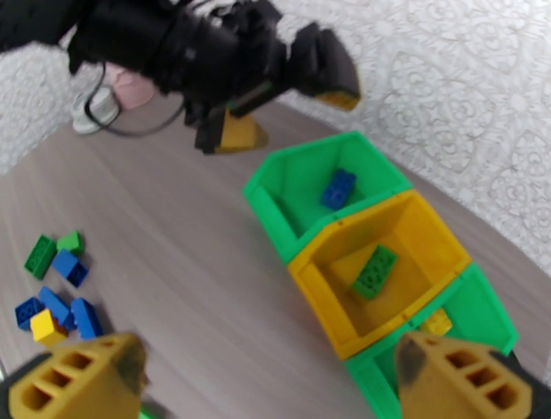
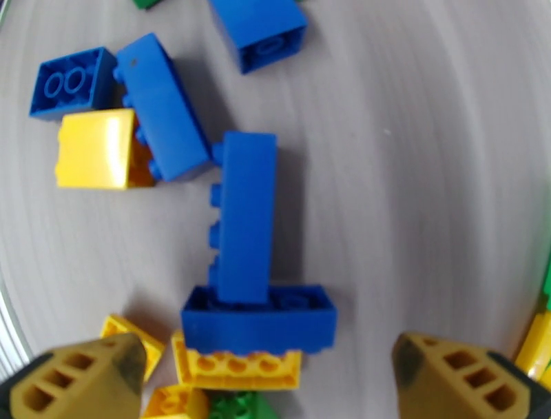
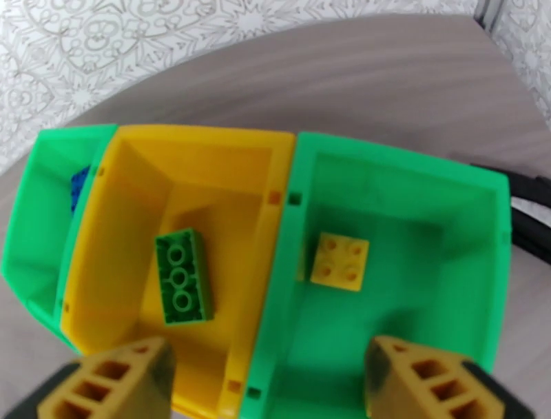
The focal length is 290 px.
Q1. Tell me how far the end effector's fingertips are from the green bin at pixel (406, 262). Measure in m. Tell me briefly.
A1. Around 0.130 m to the green bin at pixel (406, 262).

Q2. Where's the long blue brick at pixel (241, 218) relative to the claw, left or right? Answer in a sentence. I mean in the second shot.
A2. That's left.

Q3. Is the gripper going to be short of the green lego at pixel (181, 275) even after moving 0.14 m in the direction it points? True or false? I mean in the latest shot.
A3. false

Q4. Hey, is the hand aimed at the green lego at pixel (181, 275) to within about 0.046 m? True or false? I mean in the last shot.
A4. false

